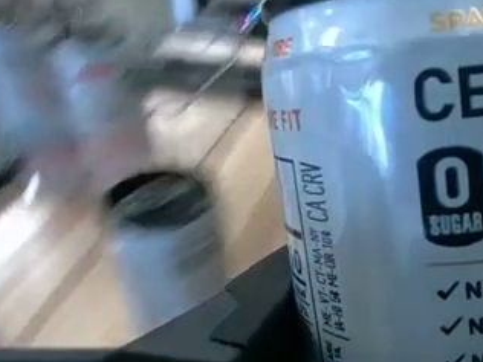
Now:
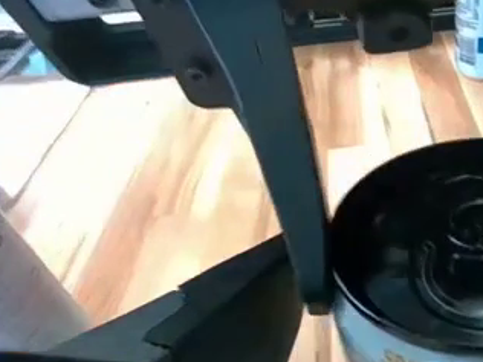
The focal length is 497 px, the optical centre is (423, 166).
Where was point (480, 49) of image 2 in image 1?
out of view
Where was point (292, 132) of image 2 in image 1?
moved
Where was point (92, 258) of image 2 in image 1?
hidden
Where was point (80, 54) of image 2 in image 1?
moved
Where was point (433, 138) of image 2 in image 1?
out of view
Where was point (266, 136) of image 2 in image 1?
moved
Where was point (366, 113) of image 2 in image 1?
hidden
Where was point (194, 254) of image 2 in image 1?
hidden
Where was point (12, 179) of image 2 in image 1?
hidden
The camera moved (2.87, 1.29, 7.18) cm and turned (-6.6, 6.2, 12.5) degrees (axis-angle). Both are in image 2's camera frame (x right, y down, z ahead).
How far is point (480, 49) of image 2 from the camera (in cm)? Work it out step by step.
In image 1: out of view, so can't triangulate
Depth ~ 48.0 cm
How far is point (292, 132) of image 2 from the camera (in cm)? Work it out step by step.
In image 1: it moved, so can't triangulate
Depth ~ 8.5 cm
